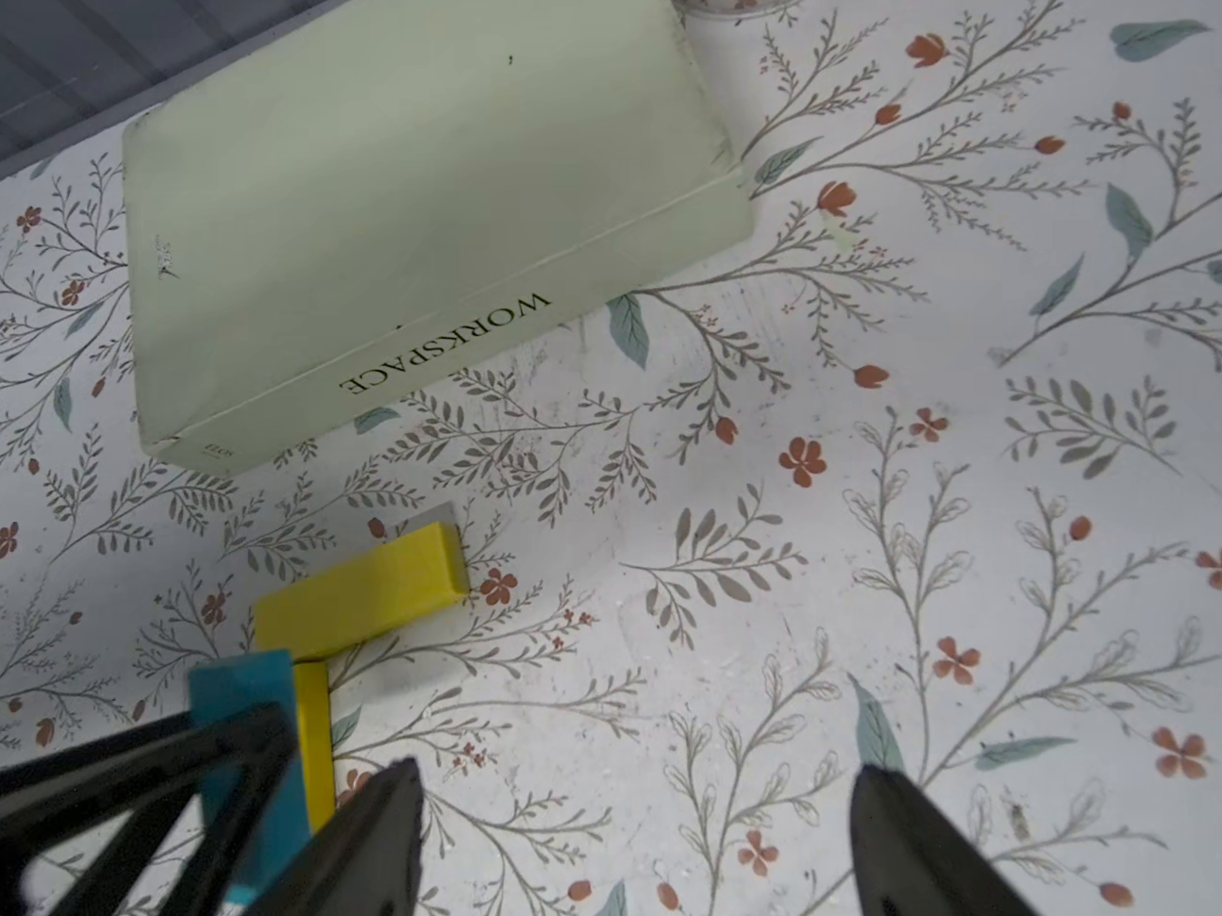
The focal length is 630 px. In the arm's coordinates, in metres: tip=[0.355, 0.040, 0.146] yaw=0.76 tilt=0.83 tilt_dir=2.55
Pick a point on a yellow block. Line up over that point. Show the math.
Yellow block: pixel (403, 581)
Where the gripper would land: (737, 735)
Error right in the picture ≈ -0.128 m
Error up in the picture ≈ 0.050 m
Picture right, in the arm's axes = (cos(yaw), sin(yaw)) = (cos(0.76), sin(0.76)) = (0.725, 0.689)
Picture up, in the arm's axes = (-sin(yaw), cos(yaw)) = (-0.689, 0.725)
Move = error right × picture right + error up × picture up = -0.128 × (0.725, 0.689) + 0.050 × (-0.689, 0.725) = (-0.127, -0.052) m
New position = tip + move = (0.355, 0.040) + (-0.127, -0.052) = (0.228, -0.012) m
Distance to move = √((-0.127)² + (-0.052)²) = 0.137 m
Already lined up (within 0.02 m)? 0.137 ≥ 0.02, so no
